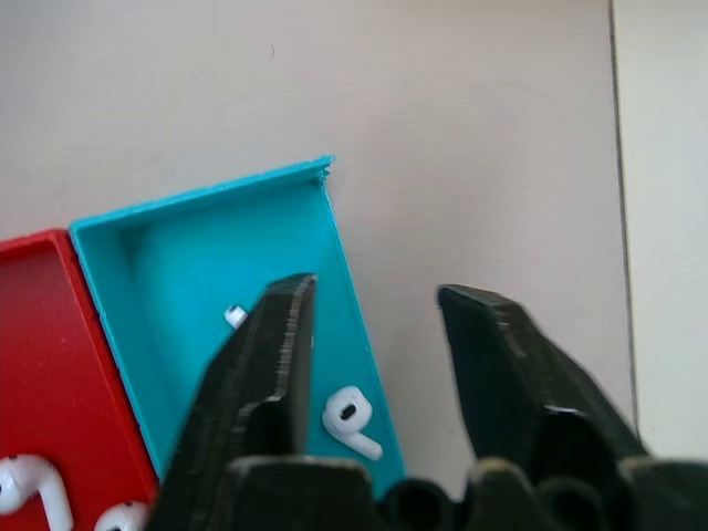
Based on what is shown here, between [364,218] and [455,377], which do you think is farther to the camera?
[364,218]

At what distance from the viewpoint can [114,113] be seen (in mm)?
132

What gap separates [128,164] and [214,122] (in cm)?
2.9

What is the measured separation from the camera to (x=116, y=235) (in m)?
0.13

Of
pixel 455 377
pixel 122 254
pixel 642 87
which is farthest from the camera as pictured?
pixel 642 87

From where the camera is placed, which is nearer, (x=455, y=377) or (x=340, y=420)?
(x=455, y=377)

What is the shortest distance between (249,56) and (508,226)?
11.0 centimetres

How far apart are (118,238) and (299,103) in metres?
0.07

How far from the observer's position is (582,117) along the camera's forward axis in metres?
0.17

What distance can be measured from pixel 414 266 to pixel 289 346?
9.4 centimetres

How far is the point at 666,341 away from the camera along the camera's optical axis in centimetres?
18.8

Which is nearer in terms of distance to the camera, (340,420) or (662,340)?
(340,420)

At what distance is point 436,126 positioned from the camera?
15.7cm

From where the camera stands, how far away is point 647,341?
0.19 meters

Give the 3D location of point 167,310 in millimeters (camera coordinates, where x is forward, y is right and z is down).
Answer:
(138, -57, 14)

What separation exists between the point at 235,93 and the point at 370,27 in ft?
0.17

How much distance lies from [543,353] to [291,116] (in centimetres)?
11.0

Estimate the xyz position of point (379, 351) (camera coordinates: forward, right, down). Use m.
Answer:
(0.151, 0.012, 0.030)

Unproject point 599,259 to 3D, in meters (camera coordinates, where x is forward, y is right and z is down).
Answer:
(0.178, 0.104, -0.002)

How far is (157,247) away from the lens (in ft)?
0.45

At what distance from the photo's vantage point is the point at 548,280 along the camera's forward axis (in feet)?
0.57

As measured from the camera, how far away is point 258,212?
0.473 ft

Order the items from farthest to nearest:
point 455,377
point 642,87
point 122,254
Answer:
1. point 642,87
2. point 122,254
3. point 455,377
